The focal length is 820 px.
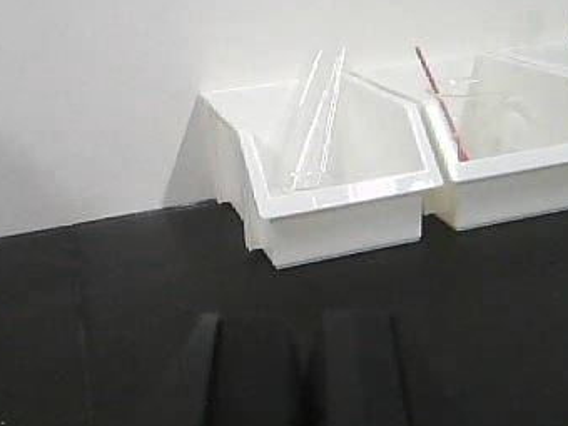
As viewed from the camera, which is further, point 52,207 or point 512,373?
point 52,207

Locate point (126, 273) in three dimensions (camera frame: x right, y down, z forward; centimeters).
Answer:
(-13.1, 5.0, 69.6)

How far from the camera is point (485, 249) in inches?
26.12

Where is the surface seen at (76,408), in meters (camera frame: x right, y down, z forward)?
(-0.125, 0.118, 0.511)

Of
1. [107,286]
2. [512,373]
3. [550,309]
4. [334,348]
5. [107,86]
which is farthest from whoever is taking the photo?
[107,86]

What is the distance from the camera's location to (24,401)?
0.526 metres

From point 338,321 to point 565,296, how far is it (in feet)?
1.664

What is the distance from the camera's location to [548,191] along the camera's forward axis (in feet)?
2.335

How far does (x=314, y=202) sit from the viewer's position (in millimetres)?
639

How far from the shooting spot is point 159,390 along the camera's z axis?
9.8 cm

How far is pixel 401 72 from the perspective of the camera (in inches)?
34.11

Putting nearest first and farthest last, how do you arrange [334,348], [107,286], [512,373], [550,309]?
[334,348]
[512,373]
[550,309]
[107,286]

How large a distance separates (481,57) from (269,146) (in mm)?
251

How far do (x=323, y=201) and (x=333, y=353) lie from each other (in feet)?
1.775

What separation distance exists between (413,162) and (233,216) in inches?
8.06

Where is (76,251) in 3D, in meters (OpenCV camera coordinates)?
(-0.188, 0.034, 0.753)

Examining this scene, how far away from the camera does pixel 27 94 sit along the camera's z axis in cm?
78.1

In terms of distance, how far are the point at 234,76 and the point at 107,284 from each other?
26.5 cm

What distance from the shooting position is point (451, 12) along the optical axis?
0.869m

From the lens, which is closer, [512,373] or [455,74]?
[512,373]

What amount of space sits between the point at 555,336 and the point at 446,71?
0.421 metres

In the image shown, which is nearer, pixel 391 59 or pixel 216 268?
pixel 216 268

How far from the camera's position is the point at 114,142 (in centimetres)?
81.7
